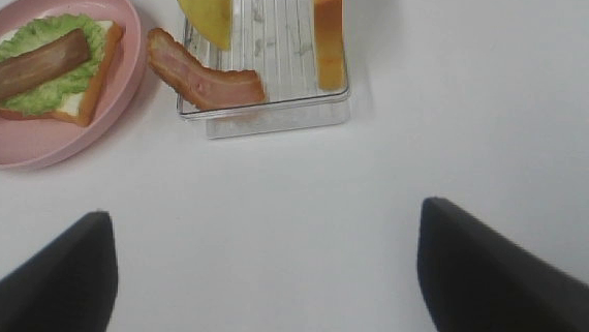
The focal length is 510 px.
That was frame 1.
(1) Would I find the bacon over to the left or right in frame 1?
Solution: left
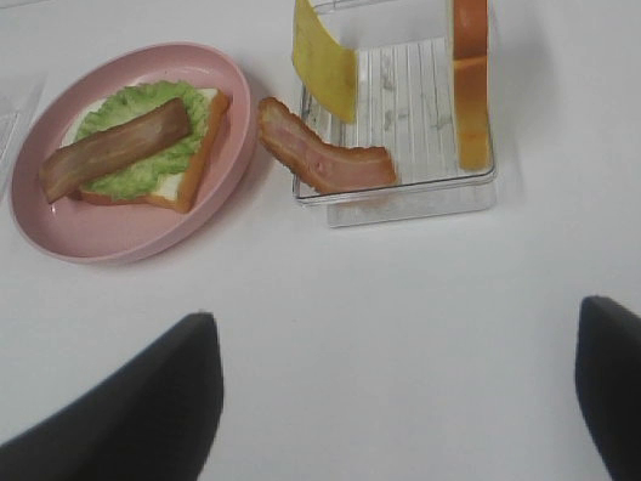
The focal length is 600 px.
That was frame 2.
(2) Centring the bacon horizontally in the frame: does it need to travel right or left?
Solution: right
